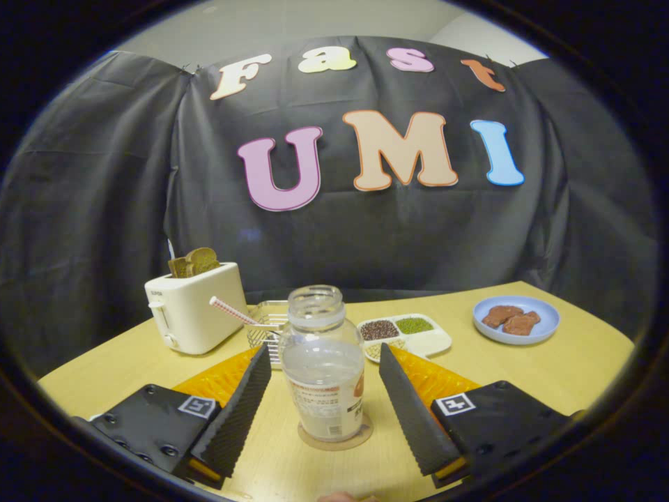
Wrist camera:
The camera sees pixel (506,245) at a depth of 0.58 meters.
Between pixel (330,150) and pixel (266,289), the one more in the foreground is pixel (330,150).
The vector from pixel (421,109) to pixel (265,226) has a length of 0.69 meters.
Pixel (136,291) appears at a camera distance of 0.58 meters.
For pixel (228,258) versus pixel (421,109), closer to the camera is pixel (421,109).
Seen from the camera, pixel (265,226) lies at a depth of 0.71 meters.
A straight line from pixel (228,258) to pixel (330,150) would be 0.54 meters long.
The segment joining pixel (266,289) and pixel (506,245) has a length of 0.82 meters.
